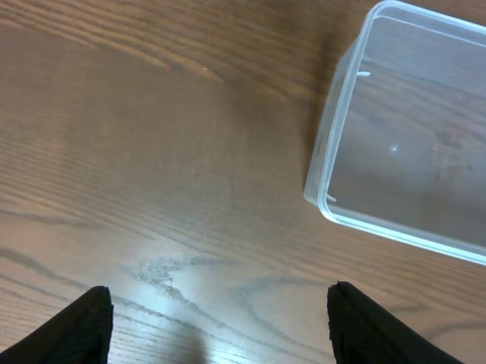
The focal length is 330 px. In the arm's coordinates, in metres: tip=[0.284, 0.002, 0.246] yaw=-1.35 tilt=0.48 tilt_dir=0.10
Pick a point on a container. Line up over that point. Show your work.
Container: pixel (431, 172)
Going straight down, the gripper lands at: (216, 219)
Offset right in the image ≈ 0.238 m
Offset up in the image ≈ 0.054 m
Image right, in the arm's axes = (cos(yaw), sin(yaw)) = (cos(-1.35), sin(-1.35)) = (0.219, -0.976)
Image up, in the arm's axes = (-sin(yaw), cos(yaw)) = (0.976, 0.219)
Move = offset right * image right + offset up * image up = 0.238 * (0.219, -0.976) + 0.054 * (0.976, 0.219) = (0.105, -0.220) m
New position = tip + move = (0.284, 0.002) + (0.105, -0.220) = (0.389, -0.218) m
Length of the move = sqrt(0.105^2 + (-0.220)^2) = 0.244 m
Lined up to begin with (within 0.02 m)? 0.244 >= 0.02, so no
